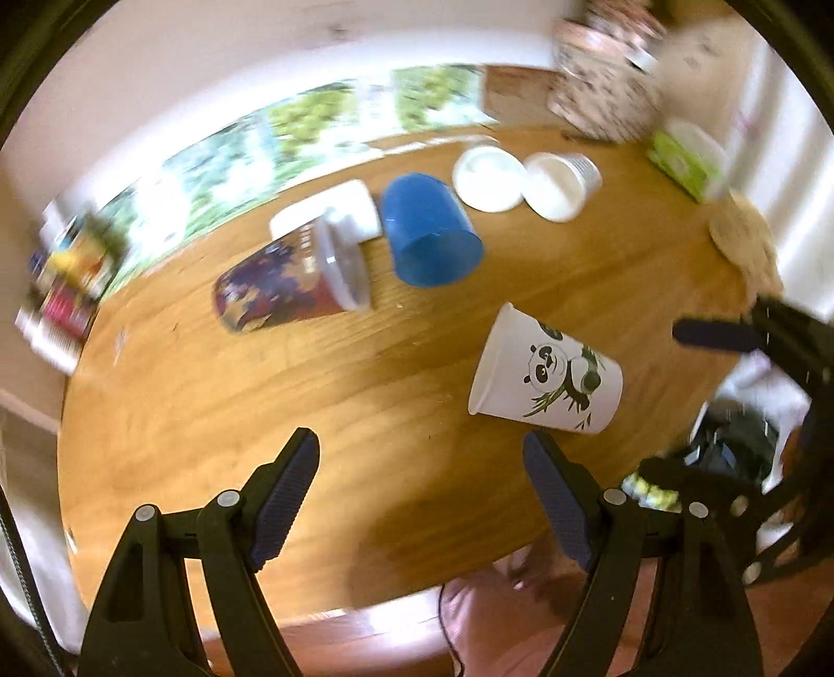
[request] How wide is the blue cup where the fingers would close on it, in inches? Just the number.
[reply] 2.5
